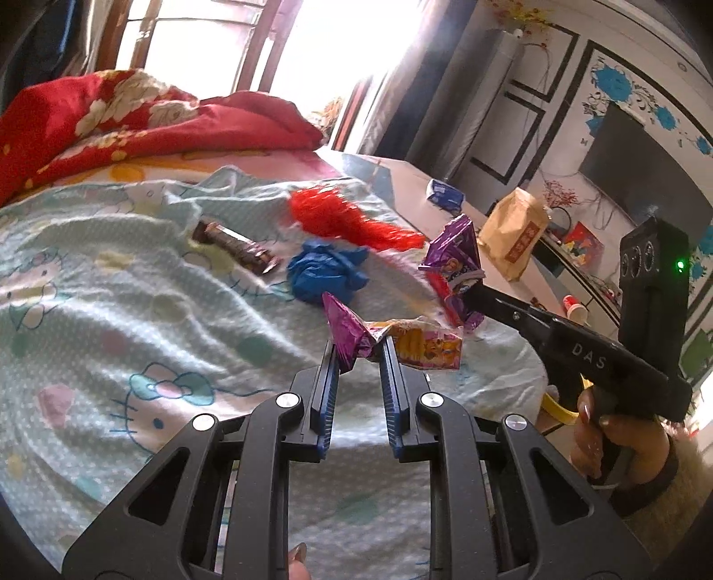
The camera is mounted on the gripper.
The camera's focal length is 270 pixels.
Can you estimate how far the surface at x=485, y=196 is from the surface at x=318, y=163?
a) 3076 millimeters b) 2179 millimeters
b
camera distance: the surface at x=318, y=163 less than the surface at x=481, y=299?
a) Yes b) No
b
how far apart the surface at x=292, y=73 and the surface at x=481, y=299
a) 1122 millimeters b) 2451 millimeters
b
